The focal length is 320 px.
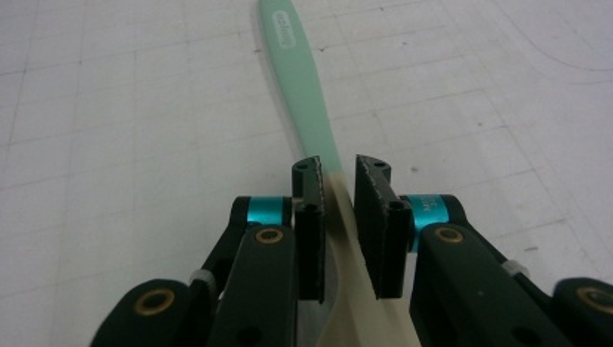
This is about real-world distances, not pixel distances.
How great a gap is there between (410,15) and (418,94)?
49mm

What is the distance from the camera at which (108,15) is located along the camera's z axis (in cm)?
15.7

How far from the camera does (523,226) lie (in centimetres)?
10.8

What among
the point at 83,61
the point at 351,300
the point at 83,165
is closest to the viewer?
the point at 351,300

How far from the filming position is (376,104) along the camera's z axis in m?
0.13

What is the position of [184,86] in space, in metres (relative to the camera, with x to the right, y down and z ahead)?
(-0.052, -0.037, 0.136)

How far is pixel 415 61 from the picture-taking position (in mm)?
142

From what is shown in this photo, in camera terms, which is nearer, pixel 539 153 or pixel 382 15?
pixel 539 153

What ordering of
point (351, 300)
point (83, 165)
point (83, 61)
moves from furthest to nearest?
point (83, 61)
point (83, 165)
point (351, 300)

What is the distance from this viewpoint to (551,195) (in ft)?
0.37

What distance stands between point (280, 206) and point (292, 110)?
6.5cm

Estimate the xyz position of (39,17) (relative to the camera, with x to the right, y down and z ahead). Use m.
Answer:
(-0.132, -0.077, 0.157)

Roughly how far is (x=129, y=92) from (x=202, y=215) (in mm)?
67

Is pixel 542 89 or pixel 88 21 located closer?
pixel 542 89

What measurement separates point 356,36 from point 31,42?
0.15 m

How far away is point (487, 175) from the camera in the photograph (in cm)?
11.7

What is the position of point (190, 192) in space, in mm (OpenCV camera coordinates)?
(-41, 7, 114)

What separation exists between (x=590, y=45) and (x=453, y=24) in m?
0.06

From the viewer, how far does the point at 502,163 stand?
0.12 m

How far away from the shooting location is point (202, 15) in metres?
0.16

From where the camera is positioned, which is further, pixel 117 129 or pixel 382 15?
pixel 382 15

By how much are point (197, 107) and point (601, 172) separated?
0.15 m

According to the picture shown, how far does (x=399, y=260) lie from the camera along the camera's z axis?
0.221 feet
